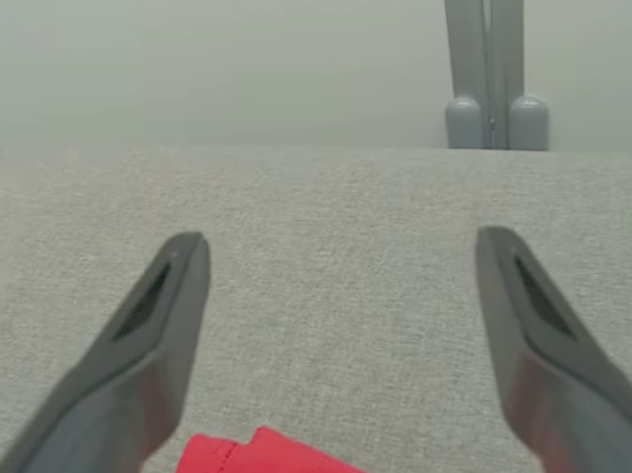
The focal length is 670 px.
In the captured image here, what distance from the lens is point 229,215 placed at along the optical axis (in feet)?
1.403

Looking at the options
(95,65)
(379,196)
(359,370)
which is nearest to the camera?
(359,370)

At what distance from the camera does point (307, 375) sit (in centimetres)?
31.8

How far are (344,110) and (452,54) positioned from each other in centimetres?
14.8

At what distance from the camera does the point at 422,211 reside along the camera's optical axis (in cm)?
39.6

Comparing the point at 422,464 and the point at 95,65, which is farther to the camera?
the point at 95,65

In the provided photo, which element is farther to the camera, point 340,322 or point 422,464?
point 340,322

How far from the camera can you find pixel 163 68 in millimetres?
830

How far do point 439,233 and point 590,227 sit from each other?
0.263ft

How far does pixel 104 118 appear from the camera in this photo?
0.927m

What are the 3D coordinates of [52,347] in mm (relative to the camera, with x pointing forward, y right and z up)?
(368, -143, -61)

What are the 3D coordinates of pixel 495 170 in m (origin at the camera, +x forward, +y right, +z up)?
(0.421, 0.114, 0.042)

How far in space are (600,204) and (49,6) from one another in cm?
72.2

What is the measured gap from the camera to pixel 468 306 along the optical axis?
1.087 ft

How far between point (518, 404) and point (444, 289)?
256mm

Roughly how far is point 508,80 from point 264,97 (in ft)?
0.941

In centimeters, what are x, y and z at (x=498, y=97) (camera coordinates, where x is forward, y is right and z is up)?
(70.6, 19.5, 14.8)

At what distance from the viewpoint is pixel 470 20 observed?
65.6cm

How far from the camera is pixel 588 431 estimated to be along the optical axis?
0.075m

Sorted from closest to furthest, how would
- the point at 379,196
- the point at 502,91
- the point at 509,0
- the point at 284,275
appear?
the point at 284,275 → the point at 379,196 → the point at 509,0 → the point at 502,91

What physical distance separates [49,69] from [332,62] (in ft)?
1.363

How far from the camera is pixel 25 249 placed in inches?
17.47

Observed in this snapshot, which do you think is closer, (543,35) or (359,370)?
(359,370)
